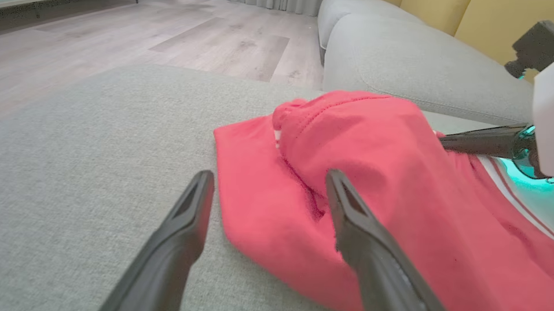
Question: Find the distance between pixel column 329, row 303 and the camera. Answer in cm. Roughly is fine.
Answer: 15 cm

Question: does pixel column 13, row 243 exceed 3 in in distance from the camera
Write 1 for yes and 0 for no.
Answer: 1

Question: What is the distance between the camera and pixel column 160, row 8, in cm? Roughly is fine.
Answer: 245 cm

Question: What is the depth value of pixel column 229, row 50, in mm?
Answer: 1774 mm

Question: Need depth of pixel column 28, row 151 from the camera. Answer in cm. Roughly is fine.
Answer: 23 cm

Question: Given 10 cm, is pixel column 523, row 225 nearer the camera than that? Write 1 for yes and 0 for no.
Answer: 0

